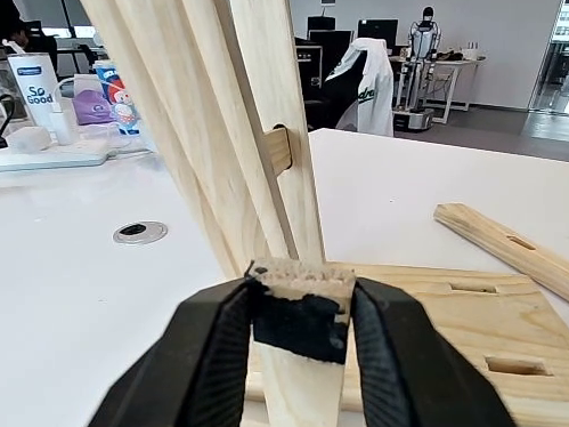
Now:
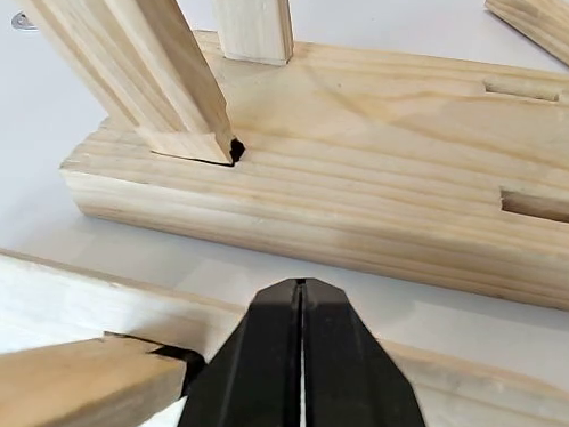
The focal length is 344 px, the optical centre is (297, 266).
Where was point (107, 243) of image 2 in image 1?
hidden
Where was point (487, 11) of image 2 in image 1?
[436, 220]
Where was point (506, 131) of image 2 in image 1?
[474, 316]
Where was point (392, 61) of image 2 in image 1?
[391, 270]
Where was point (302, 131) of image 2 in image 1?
hidden
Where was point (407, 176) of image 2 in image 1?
hidden
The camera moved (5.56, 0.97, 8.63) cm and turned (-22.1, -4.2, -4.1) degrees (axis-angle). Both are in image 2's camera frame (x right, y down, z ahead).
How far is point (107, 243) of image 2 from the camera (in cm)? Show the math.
In image 1: hidden, so can't triangulate
Estimated depth: about 14.3 cm
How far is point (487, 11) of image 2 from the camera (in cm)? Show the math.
In image 1: (436, 220)
Lens distortion: small
With the camera's turn undone = (436, 220) rotated by (22.1, 4.2, 4.1) degrees = (497, 79)
Disparity in y = 79 - 11 = 68 px
Pixels from centre = 79 - 266 = -187 px
Depth = (focal length * move down - pixels from centre * move ahead) / disparity = (344 * 0.97 - (-187) * 8.63) / 68 = (333.68 - (-1613.81)) / 68 = 1947.49 / 68 = 28.6 cm
